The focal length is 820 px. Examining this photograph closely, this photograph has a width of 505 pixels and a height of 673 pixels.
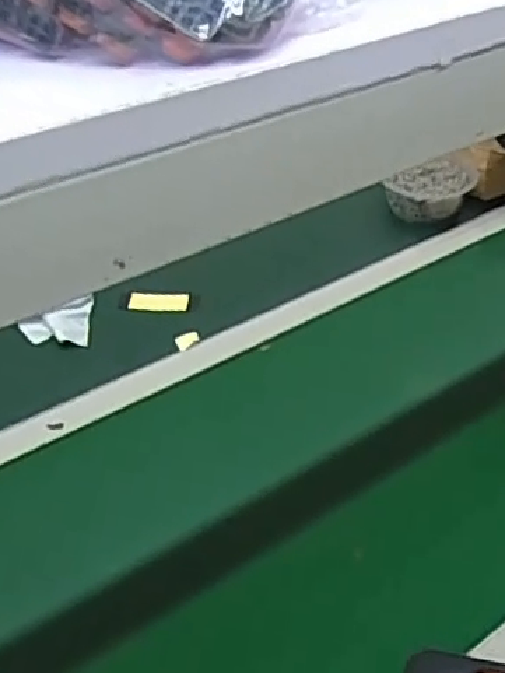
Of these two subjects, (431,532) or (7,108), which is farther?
(431,532)

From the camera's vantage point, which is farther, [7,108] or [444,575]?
[444,575]

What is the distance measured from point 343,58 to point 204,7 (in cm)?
4.9

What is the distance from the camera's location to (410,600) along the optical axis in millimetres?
699

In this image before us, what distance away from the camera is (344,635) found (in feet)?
2.258

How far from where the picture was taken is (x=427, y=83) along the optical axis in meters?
0.288

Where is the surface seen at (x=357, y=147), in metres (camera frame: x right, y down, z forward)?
(0.038, -0.068, 0.288)

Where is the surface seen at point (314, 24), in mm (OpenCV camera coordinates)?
(21, -104, 269)

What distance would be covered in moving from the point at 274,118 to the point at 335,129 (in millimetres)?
29

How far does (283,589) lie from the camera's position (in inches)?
27.62

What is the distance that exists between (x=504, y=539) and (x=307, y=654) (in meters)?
0.205

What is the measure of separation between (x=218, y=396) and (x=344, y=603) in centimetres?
27.4

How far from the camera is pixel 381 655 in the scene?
0.682 meters

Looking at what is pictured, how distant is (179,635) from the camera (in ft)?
2.246

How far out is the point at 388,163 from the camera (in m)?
0.298

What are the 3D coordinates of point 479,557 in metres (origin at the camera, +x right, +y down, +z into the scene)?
(0.203, 0.196, 0.724)

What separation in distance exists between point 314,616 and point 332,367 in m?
0.328

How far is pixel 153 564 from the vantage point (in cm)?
70.0

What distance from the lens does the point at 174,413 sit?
0.871 meters
